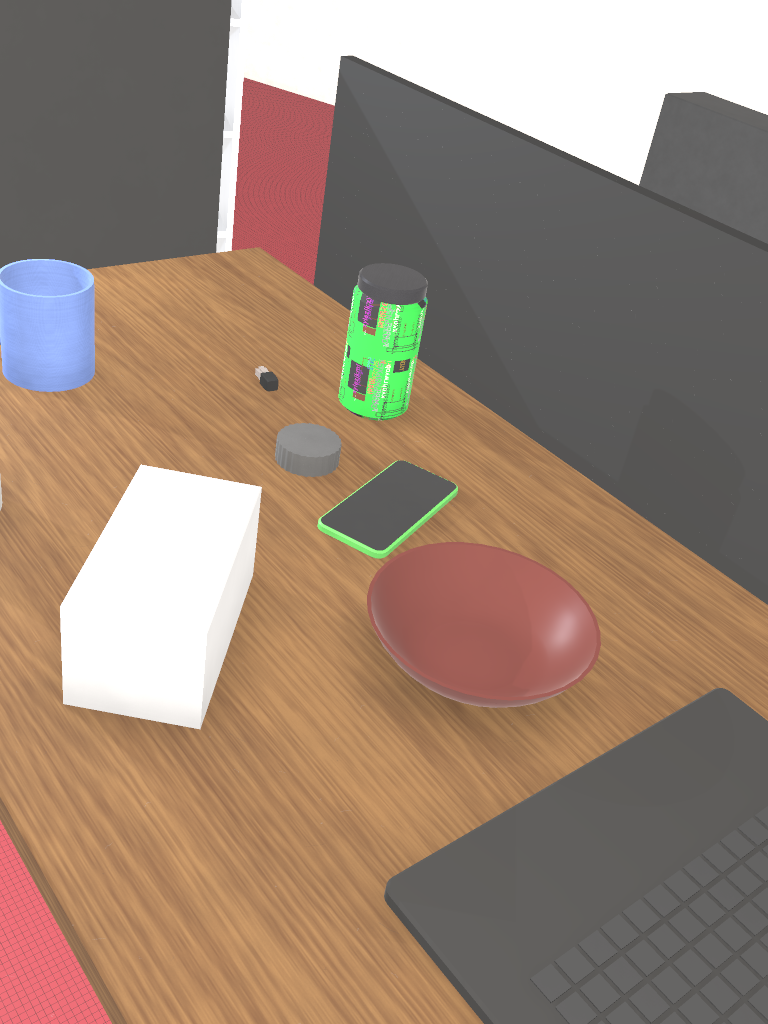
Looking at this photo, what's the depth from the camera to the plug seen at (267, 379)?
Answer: ~1062 mm
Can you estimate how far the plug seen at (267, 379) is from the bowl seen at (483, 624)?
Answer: ~388 mm
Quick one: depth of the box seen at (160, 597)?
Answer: ~658 mm
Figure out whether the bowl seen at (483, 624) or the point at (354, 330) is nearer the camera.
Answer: the bowl seen at (483, 624)
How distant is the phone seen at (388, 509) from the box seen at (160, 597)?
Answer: ~299 mm
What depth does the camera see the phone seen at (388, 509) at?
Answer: ~913 mm
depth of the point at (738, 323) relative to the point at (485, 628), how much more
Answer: ~160 mm
